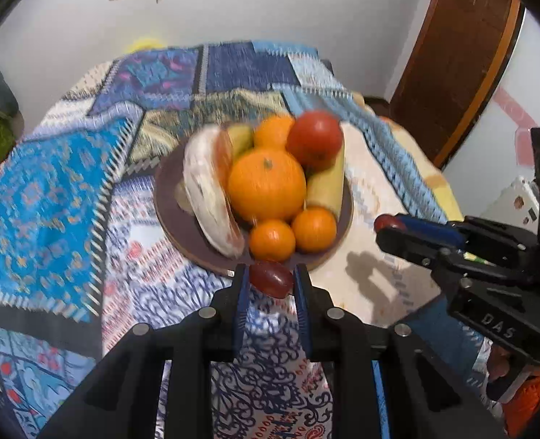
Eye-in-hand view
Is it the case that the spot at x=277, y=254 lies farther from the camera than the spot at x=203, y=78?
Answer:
no
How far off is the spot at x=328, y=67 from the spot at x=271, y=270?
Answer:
Somewhere around 148.9 centimetres.
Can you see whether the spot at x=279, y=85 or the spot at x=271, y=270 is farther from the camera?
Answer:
The spot at x=279, y=85 is further.
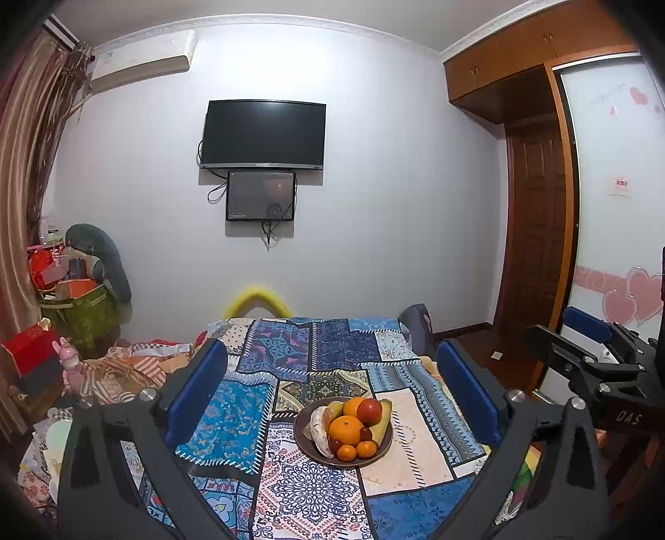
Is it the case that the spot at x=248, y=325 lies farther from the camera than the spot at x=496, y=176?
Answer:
no
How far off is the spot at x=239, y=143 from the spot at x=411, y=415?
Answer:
Somewhere around 149.3 centimetres.
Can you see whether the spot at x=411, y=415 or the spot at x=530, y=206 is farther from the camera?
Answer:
The spot at x=530, y=206 is further.
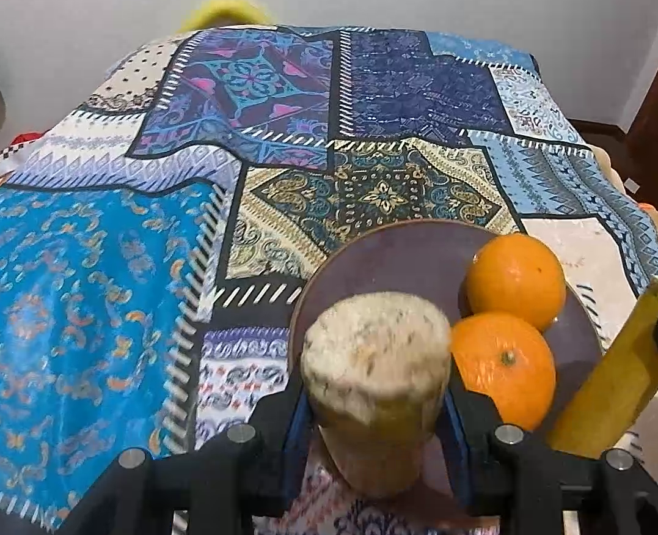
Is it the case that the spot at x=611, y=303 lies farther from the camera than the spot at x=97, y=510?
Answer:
yes
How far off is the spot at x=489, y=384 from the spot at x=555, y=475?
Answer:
Somewhere around 9.5 centimetres.
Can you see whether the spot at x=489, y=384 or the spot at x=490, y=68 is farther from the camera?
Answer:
The spot at x=490, y=68 is further.
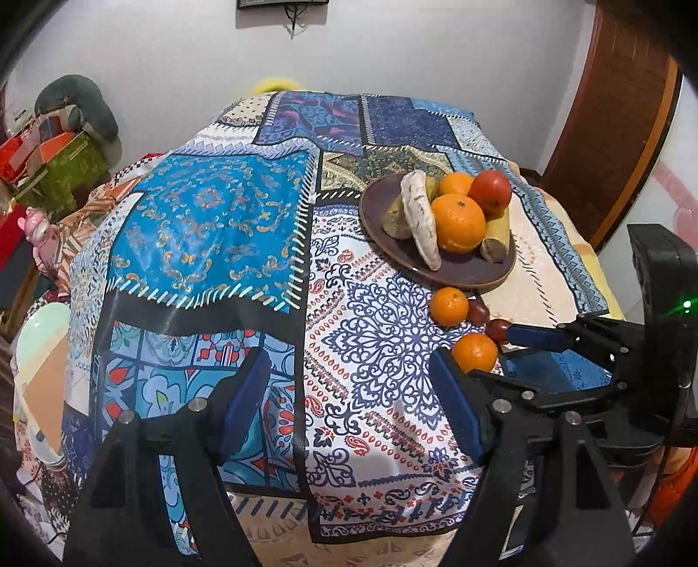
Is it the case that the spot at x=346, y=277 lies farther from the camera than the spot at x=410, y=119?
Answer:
no
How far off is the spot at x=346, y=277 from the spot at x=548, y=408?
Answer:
Somewhere around 18.7 centimetres.
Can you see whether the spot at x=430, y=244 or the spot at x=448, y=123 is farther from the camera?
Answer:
The spot at x=448, y=123 is further.
